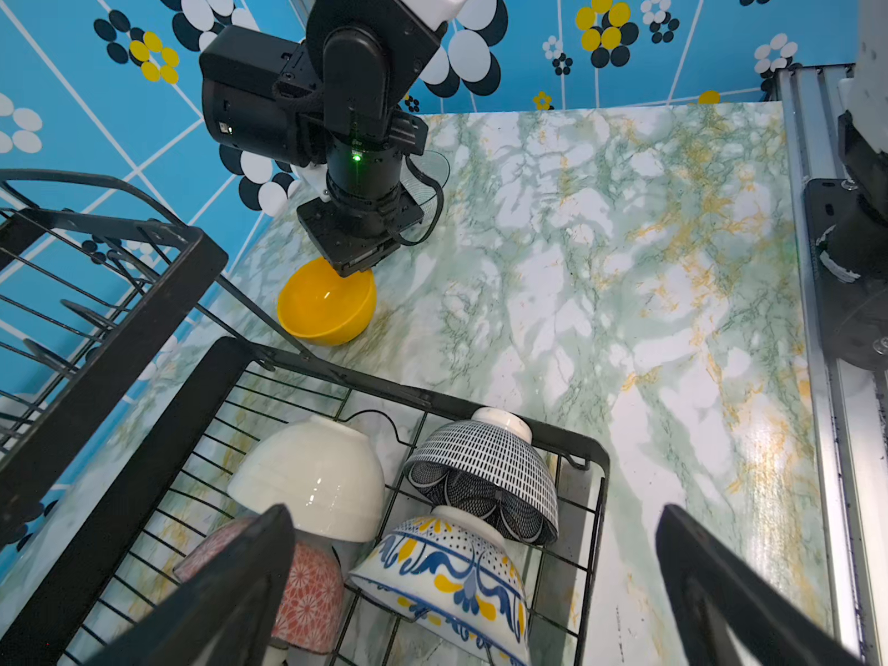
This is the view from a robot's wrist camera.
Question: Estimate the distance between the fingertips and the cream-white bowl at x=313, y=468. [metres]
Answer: 0.196

